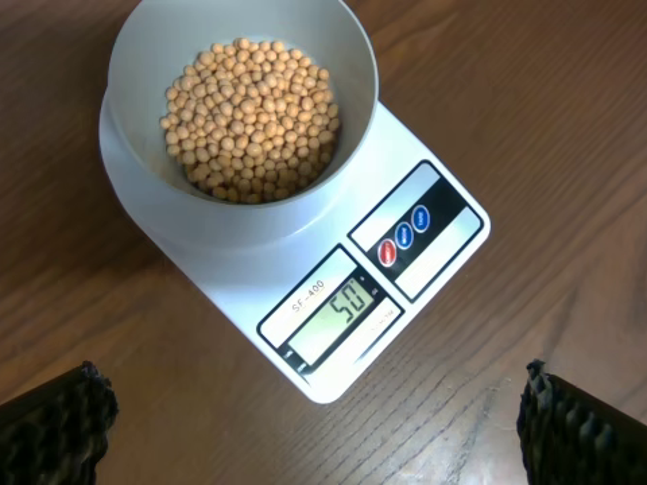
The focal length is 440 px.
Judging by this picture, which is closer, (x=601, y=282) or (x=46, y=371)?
(x=46, y=371)

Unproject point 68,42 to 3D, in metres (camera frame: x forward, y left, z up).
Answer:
(0.278, 0.164, 0.129)

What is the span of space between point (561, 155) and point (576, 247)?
0.06m

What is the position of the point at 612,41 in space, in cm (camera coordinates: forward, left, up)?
(31.1, -20.6, 14.4)

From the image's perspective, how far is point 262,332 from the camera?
0.24 meters

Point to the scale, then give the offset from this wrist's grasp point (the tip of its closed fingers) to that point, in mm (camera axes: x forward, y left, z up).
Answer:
(452,221), offset (168, -79, 46)

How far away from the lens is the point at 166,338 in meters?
0.25

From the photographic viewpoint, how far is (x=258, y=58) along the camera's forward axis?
0.780 ft

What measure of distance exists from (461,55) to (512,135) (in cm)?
6.5

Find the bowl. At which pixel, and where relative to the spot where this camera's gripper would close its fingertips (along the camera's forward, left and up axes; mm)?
(135, 68), offset (106, 85, 115)

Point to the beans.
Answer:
[250, 120]

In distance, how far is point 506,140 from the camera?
29.1 cm

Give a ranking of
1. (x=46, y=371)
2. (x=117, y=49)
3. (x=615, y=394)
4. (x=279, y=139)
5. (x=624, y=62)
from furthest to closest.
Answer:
(x=624, y=62) → (x=615, y=394) → (x=46, y=371) → (x=279, y=139) → (x=117, y=49)

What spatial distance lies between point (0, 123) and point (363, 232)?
0.764 feet

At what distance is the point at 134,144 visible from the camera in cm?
18.5

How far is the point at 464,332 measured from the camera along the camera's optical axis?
0.27 m

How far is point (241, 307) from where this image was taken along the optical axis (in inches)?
9.39

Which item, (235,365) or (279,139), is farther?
(235,365)

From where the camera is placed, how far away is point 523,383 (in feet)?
0.87

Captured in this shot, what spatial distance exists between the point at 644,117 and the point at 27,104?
1.343ft
